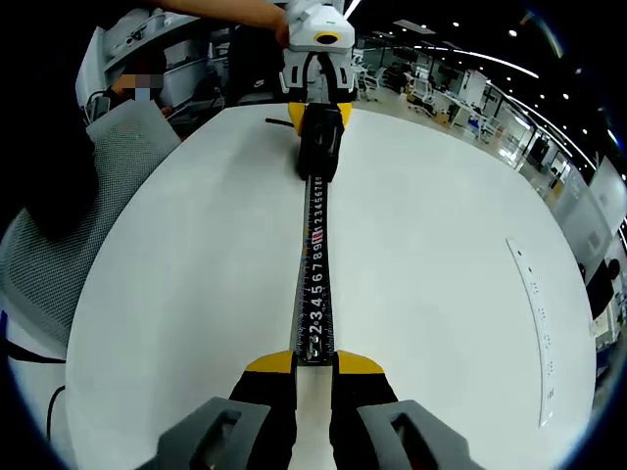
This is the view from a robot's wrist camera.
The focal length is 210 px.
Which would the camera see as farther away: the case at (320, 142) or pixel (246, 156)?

pixel (246, 156)

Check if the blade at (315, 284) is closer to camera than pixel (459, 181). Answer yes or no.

yes

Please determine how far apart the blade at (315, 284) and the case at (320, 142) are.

approx. 0.151 meters

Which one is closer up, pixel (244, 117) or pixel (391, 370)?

pixel (391, 370)

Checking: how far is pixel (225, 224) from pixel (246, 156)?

approx. 0.139 meters

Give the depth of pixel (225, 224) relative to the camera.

approx. 0.193 meters

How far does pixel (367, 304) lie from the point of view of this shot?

approx. 0.158 meters

